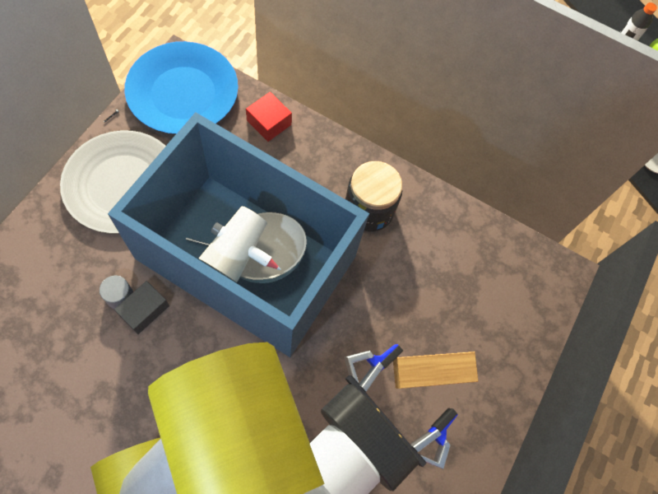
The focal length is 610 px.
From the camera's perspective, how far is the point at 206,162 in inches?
39.51

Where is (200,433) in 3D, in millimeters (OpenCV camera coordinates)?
(-87, 127, 414)

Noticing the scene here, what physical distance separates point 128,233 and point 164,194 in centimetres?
9.7

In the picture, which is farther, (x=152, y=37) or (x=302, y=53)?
(x=152, y=37)

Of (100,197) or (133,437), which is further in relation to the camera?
(100,197)

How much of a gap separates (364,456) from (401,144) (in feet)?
3.636

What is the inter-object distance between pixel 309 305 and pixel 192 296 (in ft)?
0.820

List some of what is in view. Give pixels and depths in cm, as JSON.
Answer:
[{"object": "plate", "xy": [104, 174], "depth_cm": 103.5}, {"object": "block", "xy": [141, 307], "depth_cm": 92.3}, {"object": "cup", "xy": [234, 244], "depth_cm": 86.6}, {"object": "jar", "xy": [376, 193], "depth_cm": 95.6}]

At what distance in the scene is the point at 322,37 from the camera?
139.8 cm

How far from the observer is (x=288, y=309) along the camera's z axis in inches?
38.25

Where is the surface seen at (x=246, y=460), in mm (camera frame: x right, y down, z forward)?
(-55, 142, 406)

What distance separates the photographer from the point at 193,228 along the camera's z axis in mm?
1012

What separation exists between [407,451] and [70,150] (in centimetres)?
78.2

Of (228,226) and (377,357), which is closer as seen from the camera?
(377,357)

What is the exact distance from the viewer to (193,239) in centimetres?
100.4

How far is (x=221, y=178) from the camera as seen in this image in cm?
102.2

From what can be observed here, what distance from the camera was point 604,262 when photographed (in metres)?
1.026

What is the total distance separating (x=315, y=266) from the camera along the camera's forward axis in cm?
100.3
